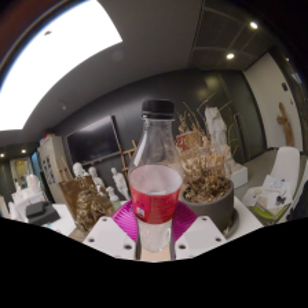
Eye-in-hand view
> Is the dark wall screen located at <96, 140> less than 1 m from the camera? Yes or no?
no
> Which one is more in the foreground, pixel <222, 123> or pixel <70, 156>?
pixel <222, 123>
> Less than 3 m between the lens and pixel <116, 164>? Yes or no?
yes
> distance from camera to pixel <223, 85>? I need it in metres. Leave out the unit.
2.39
> Determine the distance from pixel <223, 85> to the dark wall screen located at <96, 140>. I need it in metres. Leave out the unit.
3.47
> camera to pixel <81, 113> distance pls
I need it in metres. Leave out the unit.
2.59
> Please report the distance between the lens and pixel <255, 134>. I need it in metres. Leave out the unit.
2.42
